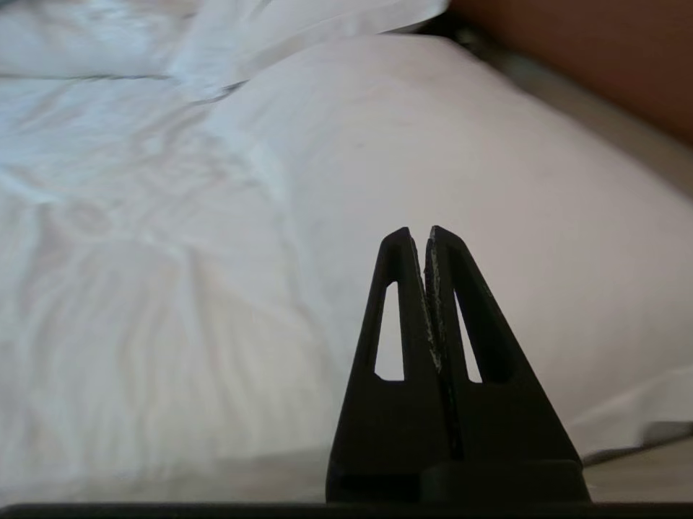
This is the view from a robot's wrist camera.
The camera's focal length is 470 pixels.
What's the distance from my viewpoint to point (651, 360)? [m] approximately 0.310 meters
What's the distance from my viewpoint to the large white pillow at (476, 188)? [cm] approximately 37.2 centimeters
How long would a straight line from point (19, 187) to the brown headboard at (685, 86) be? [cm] approximately 92.7 centimeters
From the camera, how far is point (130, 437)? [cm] approximately 41.0 centimeters
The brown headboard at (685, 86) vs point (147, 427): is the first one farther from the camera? yep
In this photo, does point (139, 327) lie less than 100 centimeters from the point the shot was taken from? yep
